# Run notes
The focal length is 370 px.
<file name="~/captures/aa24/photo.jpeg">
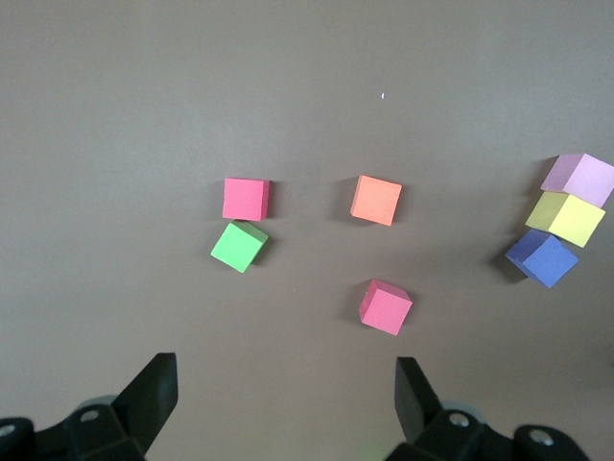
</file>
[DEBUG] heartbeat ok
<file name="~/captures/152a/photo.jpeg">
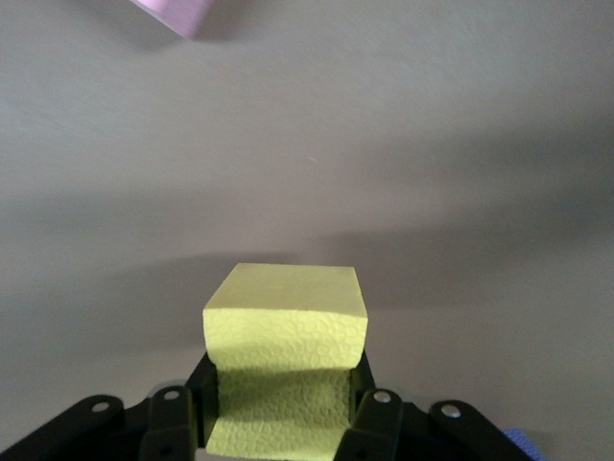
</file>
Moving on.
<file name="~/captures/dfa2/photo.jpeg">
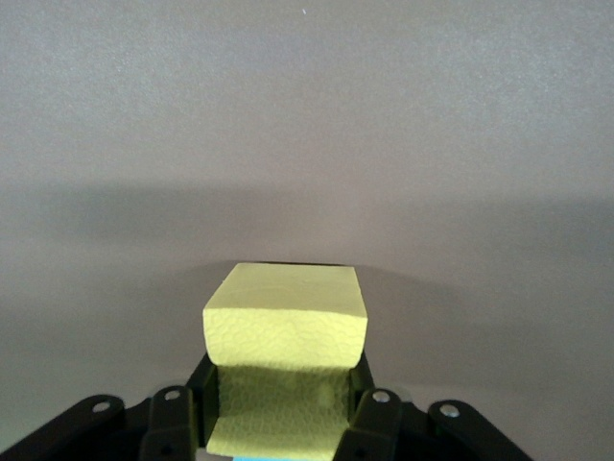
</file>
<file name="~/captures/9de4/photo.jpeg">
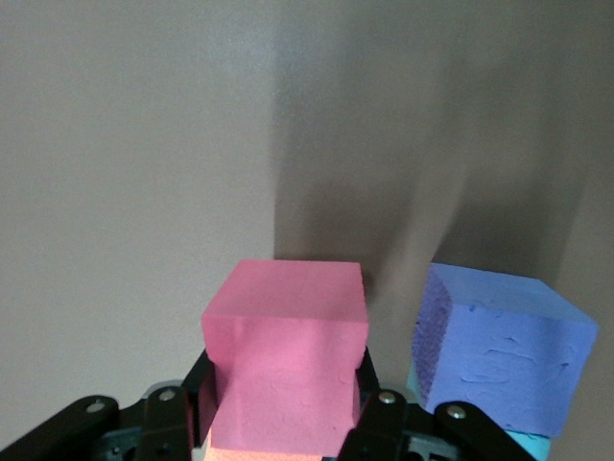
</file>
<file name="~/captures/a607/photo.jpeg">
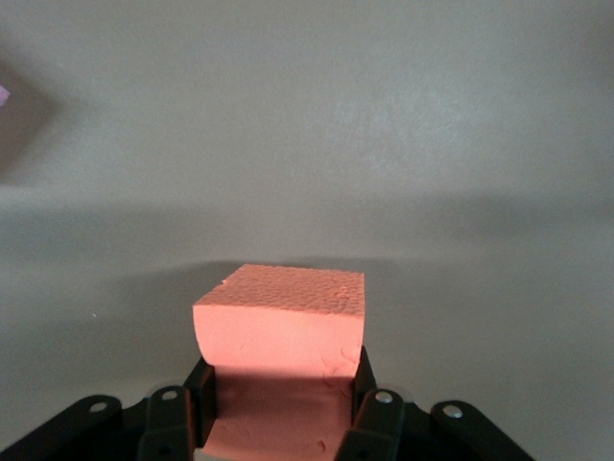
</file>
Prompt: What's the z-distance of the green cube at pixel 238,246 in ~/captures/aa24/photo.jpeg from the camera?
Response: 22.6 in.

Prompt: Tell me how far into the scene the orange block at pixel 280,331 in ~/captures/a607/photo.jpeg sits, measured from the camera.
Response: 5.0 in.

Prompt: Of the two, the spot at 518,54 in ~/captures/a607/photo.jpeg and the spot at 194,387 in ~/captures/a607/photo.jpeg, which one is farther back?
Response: The spot at 518,54 in ~/captures/a607/photo.jpeg.

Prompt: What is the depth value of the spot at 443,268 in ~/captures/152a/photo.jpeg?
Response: 11.1 in.

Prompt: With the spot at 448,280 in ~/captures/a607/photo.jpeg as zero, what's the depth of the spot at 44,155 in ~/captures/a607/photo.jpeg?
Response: -1.8 in.

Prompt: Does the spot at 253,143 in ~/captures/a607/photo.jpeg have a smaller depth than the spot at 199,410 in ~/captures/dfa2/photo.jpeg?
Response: No.

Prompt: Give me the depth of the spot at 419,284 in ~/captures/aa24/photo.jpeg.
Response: 24.7 in.

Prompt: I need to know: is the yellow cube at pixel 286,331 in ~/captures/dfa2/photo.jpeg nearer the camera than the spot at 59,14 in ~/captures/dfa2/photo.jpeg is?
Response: Yes.

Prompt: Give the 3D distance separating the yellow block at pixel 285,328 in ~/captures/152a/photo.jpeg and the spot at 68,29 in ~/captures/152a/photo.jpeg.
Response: 9.0 in.

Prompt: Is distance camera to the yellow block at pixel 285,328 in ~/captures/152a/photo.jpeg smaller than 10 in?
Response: Yes.

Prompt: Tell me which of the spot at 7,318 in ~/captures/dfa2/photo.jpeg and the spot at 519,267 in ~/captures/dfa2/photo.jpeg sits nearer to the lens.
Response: The spot at 519,267 in ~/captures/dfa2/photo.jpeg.

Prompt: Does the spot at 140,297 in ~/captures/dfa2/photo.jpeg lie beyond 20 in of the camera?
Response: No.

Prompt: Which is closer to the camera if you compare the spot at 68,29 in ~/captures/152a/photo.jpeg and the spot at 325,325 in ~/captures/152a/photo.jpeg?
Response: The spot at 325,325 in ~/captures/152a/photo.jpeg.

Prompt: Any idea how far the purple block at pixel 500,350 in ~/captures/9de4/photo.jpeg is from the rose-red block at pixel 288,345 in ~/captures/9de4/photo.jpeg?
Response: 3.8 in.

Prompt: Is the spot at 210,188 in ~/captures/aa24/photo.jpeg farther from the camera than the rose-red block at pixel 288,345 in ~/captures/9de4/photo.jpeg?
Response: Yes.

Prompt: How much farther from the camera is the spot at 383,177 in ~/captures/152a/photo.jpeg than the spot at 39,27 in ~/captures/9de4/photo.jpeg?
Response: 2.5 in.

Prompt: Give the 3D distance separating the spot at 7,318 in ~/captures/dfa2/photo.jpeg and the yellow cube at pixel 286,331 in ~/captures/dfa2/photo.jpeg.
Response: 8.1 in.

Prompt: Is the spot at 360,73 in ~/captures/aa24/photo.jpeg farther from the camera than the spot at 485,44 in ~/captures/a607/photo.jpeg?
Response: Yes.

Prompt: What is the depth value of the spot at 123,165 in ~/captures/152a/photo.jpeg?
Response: 9.8 in.

